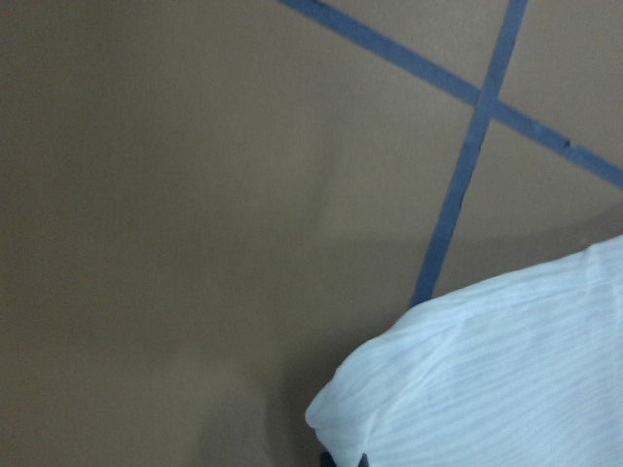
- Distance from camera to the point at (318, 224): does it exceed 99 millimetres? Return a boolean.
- True
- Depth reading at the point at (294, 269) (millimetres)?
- 191 millimetres
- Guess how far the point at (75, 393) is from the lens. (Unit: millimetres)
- 169 millimetres
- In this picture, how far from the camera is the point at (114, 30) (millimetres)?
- 174 millimetres
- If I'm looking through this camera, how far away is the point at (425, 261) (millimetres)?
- 206 millimetres
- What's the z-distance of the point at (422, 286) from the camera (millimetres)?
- 206 millimetres
